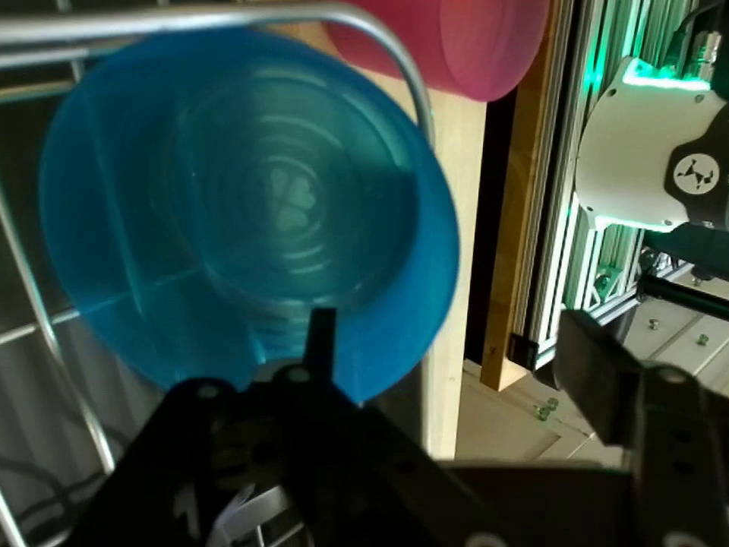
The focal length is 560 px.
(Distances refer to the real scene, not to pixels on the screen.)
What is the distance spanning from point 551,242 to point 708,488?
55.7 cm

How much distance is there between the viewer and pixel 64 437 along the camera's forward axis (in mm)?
227

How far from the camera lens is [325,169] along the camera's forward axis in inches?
7.34

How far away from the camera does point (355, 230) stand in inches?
7.65

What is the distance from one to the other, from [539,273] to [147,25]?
1.892ft

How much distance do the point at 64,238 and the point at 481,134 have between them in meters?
0.293

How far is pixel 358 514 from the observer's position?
0.286ft

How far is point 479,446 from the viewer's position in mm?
1405

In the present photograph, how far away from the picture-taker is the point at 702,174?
51.0cm

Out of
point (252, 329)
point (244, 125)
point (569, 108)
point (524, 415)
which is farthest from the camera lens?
point (524, 415)

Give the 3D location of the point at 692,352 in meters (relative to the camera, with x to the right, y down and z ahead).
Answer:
(0.956, 0.232, 1.664)

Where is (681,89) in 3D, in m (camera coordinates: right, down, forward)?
(0.304, -0.177, 0.549)

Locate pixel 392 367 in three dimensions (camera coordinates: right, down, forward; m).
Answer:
(0.009, 0.029, 0.170)

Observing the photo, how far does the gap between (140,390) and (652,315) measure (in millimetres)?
1883

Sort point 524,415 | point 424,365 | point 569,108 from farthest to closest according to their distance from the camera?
point 524,415 → point 569,108 → point 424,365

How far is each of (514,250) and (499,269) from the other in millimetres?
34

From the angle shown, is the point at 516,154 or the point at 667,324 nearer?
the point at 516,154

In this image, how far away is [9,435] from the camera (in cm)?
21.1

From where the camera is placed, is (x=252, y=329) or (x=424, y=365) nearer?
(x=252, y=329)

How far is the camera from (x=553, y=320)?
2.193ft

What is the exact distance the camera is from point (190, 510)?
3.51 inches

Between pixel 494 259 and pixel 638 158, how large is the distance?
187mm
